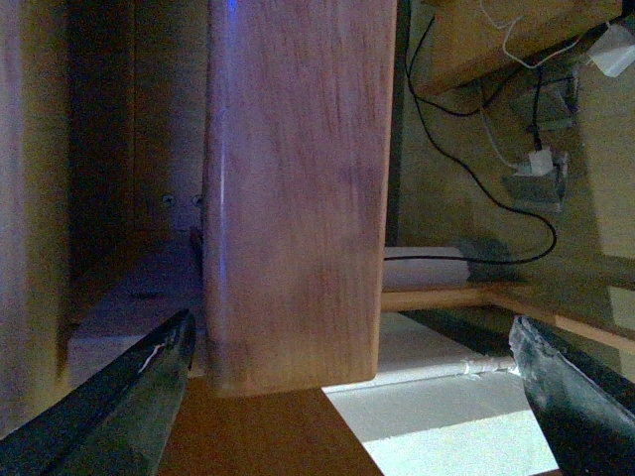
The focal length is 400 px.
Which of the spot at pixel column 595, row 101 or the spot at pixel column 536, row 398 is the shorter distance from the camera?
spot at pixel column 536, row 398
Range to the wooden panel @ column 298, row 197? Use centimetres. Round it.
9
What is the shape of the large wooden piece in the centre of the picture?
It is a long rectangular shape with slightly rounded edges.
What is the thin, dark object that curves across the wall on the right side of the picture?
A black cable
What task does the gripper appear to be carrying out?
Possibly handling or approaching a wooden piece
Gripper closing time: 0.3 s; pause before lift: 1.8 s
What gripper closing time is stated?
The stated gripper closing time is 0.3 s.
